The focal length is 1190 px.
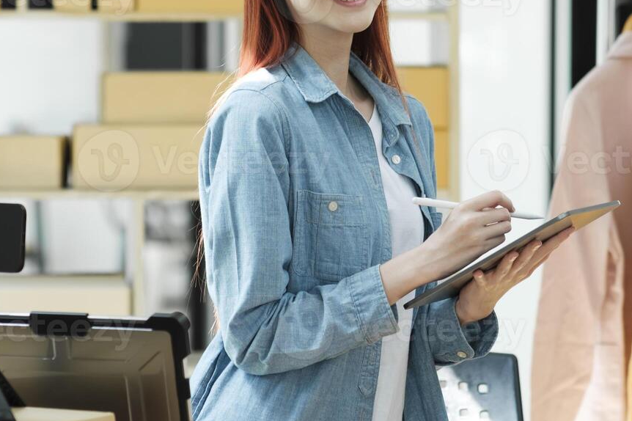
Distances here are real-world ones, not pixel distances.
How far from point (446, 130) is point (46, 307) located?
3.81 ft

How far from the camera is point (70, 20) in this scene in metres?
3.38

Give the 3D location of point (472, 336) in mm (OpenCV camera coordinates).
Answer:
(239, 192, 1814)

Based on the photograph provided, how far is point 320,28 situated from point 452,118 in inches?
55.8

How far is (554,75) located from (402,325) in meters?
2.23

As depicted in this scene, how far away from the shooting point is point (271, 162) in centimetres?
164

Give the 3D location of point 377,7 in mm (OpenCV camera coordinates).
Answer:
(101, -332, 1938)

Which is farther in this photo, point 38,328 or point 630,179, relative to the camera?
point 630,179

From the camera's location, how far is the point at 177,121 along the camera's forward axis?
316 centimetres

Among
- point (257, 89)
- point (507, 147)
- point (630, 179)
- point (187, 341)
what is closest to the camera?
point (187, 341)

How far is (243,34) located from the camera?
187 cm

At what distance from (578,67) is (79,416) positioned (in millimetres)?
2654

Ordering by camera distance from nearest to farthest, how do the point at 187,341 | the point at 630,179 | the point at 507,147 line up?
the point at 187,341 → the point at 630,179 → the point at 507,147

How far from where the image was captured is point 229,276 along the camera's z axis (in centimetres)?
163

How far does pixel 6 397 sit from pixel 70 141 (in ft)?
6.32

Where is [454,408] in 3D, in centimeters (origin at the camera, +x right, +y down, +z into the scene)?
(24, 34, 206)

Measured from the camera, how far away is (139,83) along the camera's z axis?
124 inches

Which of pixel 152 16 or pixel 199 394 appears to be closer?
pixel 199 394

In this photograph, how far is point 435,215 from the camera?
6.16 ft

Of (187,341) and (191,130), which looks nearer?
(187,341)

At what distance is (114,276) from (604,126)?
1.45 meters

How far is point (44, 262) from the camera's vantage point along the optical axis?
3.51m

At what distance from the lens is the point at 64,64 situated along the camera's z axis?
3.53m
